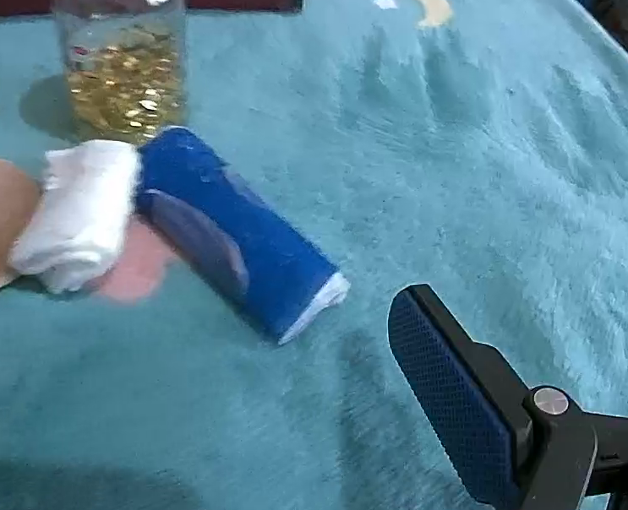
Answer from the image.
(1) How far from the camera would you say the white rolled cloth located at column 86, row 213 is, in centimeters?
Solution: ~12.5 cm
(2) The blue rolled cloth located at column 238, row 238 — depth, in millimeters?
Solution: ~136 mm
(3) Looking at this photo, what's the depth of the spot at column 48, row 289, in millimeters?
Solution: ~132 mm
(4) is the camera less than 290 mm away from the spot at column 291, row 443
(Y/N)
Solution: Y
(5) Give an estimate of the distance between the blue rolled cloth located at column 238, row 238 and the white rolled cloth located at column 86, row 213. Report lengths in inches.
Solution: ~1.6 in
